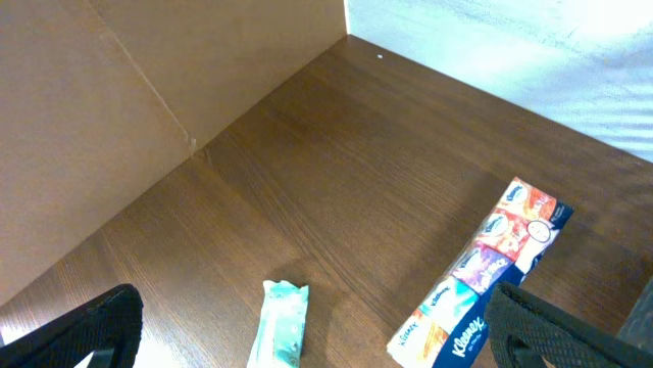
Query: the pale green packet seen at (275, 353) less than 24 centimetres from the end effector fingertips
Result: Nope.
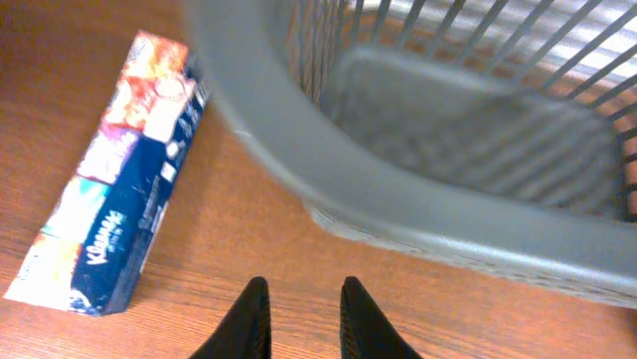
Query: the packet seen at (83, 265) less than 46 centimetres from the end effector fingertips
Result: Yep.
